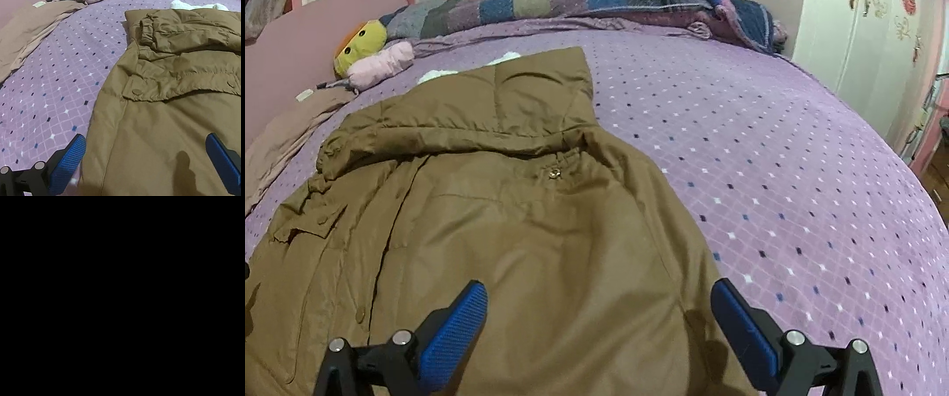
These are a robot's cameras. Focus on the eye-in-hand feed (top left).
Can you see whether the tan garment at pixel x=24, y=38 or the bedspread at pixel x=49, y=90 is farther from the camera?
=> the tan garment
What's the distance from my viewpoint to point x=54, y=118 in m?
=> 0.239 m
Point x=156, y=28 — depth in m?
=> 0.266 m
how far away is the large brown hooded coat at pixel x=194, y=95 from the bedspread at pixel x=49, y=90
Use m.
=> 0.282 m
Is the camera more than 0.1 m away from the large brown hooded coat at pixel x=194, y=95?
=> yes
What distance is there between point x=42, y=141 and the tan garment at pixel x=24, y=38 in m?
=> 0.526 m
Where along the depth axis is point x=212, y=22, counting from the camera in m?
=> 0.239 m
